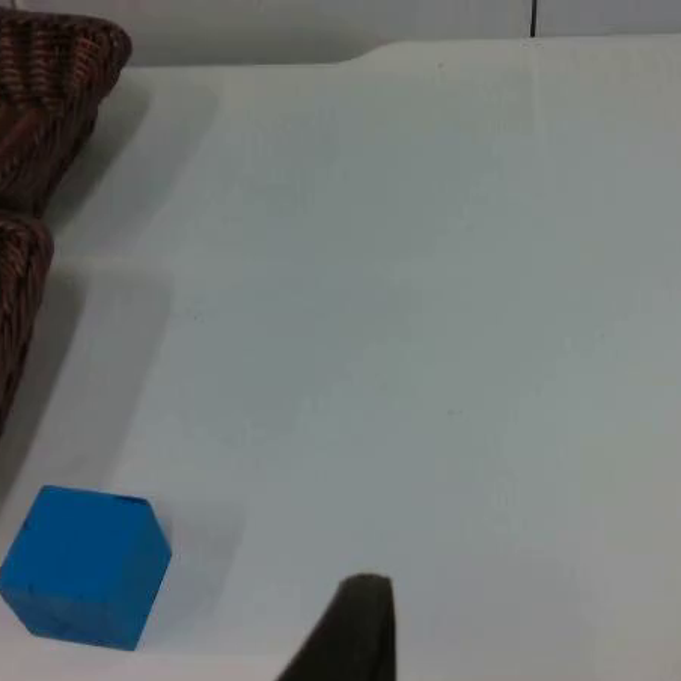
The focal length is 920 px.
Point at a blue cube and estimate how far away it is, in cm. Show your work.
Location: (82, 571)
Edge pixels: (8, 553), (161, 579)
Span in the image = √((161 - 8)² + (579 - 553)²) = 155 px
Real span ≈ 6.6 cm
Distance = focal length × real span / span in the image = 920 × 6.6 / 155 = 39.2 cm
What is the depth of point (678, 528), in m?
0.441
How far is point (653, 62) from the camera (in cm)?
69.7
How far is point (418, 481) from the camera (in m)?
0.462
